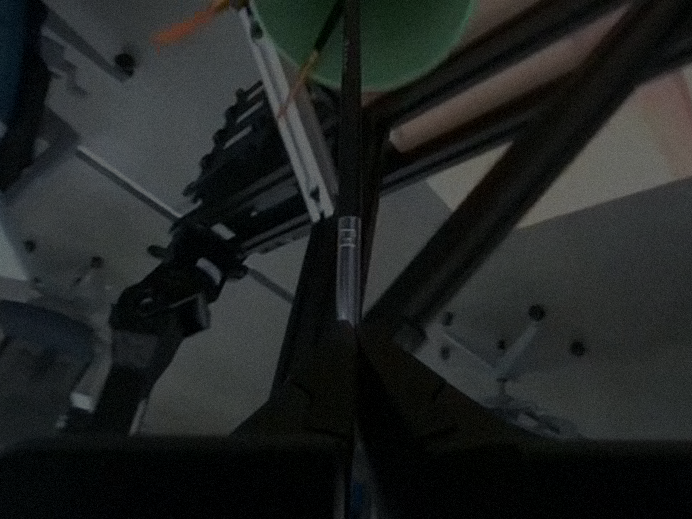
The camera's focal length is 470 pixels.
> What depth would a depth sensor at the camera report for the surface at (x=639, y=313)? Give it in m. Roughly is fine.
2.0
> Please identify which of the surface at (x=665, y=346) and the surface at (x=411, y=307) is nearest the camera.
surface at (x=411, y=307)
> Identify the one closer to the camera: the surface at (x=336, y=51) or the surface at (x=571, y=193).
surface at (x=336, y=51)
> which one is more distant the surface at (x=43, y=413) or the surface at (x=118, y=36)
surface at (x=43, y=413)
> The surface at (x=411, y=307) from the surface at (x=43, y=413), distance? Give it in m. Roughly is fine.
2.9
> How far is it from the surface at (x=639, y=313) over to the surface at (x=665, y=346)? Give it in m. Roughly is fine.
0.3
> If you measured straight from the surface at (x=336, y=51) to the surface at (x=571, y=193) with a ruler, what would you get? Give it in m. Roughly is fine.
0.3
